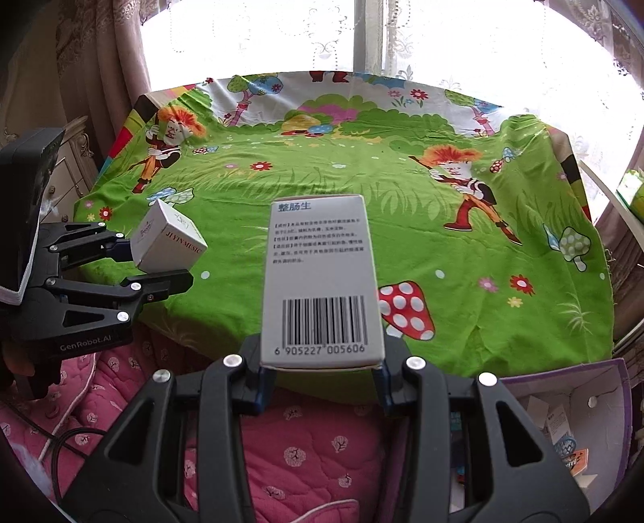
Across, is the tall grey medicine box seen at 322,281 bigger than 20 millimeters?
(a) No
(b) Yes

b

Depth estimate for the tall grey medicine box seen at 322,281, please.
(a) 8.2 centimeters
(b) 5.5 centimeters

a

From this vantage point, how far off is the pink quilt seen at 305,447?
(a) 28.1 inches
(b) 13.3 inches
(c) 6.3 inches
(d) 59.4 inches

c

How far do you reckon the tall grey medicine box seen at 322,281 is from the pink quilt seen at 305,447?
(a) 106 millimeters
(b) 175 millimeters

b

